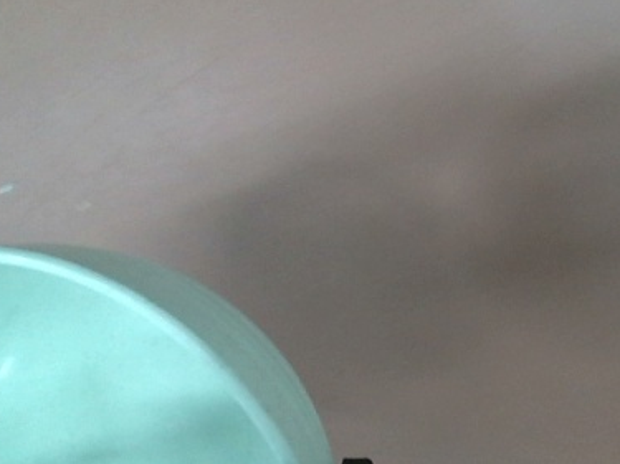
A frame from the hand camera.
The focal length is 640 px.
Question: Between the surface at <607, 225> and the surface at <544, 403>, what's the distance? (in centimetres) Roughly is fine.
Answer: 10 centimeters

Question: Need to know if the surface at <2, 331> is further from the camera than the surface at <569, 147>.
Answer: no

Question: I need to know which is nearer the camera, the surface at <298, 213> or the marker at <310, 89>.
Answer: marker not visible

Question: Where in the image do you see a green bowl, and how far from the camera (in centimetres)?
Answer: <57, 438>, 19 centimeters

